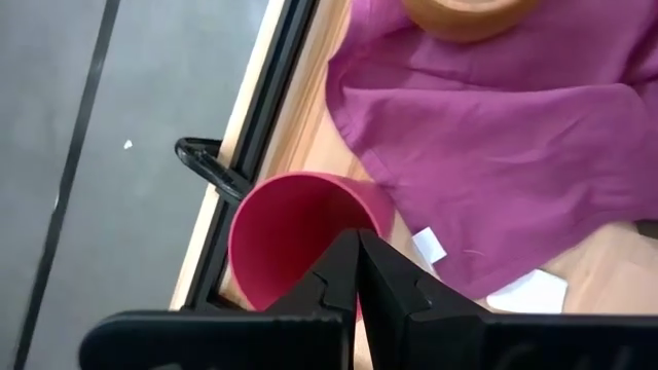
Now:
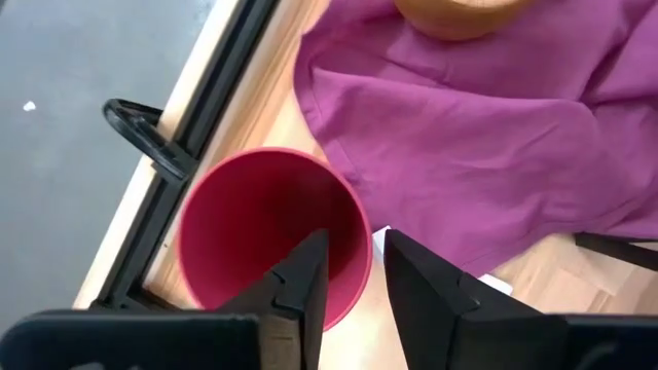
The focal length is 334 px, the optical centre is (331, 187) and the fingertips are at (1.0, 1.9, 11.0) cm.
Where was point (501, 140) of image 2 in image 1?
[532, 133]
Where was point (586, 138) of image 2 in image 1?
[626, 120]
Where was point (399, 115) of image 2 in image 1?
[426, 121]
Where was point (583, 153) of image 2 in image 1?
[625, 137]
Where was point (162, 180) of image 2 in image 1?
[225, 202]
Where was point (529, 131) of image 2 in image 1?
[562, 120]
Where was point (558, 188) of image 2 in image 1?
[603, 176]
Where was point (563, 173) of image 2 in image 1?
[606, 159]
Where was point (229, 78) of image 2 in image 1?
[272, 106]
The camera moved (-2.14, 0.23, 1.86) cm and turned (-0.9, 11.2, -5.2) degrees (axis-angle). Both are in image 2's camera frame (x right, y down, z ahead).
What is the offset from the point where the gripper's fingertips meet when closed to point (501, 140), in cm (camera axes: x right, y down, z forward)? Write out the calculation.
Match in image 1: (532, 133)
Lens distortion: small
With the camera's turn undone = (532, 133) rotated by (0.9, -11.2, 5.2) degrees = (456, 147)
Parallax in x = 456 - 501 = -45 px
Pixels from centre = 456 - 331 = 125 px
Depth = (focal length · move right - pixels from centre · move ahead) / parallax = (334 · (-2.14) - 125 · 1.86) / (-45) = (-714.76 - 232.5) / (-45) = -947.26 / (-45) = 21.1 cm
Right of the camera = (x - centre x) · depth / focal length = (501 - 331) · 21.1 / 334 = 10.7 cm
Down from the camera = (y - centre y) · depth / focal length = (140 - 187) · 21.1 / 334 = -3.0 cm
From the fingertips = (right, down, depth) - fingertips = (10.7, -3.0, 21.1) - (1.0, 1.9, 11.0) = (9.7, -4.9, 10.1) cm
Between the fingers? no
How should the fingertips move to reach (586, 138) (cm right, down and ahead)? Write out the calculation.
Match in image 1: (626, 120)
Lens distortion: small
With the camera's turn undone = (626, 120) rotated by (0.9, -11.2, 5.2) degrees = (531, 145)
Parallax in x = 531 - 586 = -55 px
Pixels from centre = 531 - 331 = 200 px
Depth = (focal length · move right - pixels from centre · move ahead) / parallax = (334 · (-2.14) - 200 · 1.86) / (-55) = (-714.76 - 372) / (-55) = -1086.76 / (-55) = 19.8 cm
Right of the camera ≈ 15.4 cm
Down from the camera ≈ -3.0 cm
From the fingertips = (right, down, depth) - fingertips = (15.4, -3.0, 19.8) - (1.0, 1.9, 11.0) = (14.4, -4.9, 8.8) cm
Between the fingers? no
